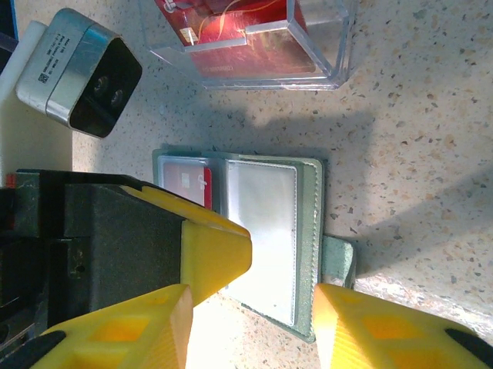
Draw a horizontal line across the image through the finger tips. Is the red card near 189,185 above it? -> yes
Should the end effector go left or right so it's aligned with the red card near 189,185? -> left
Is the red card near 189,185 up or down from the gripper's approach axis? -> down
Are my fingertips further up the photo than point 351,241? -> no
